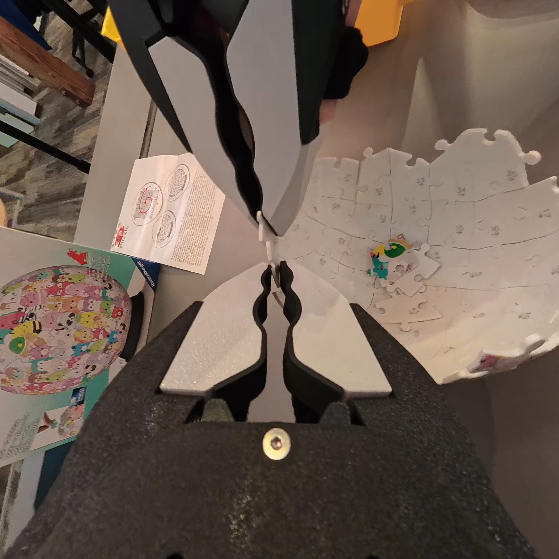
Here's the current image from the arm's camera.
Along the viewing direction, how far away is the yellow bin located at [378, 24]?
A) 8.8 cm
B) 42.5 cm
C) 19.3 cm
C

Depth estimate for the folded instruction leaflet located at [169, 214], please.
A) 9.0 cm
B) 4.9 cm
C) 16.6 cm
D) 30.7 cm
D

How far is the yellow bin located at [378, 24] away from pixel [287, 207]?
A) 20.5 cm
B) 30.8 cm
A

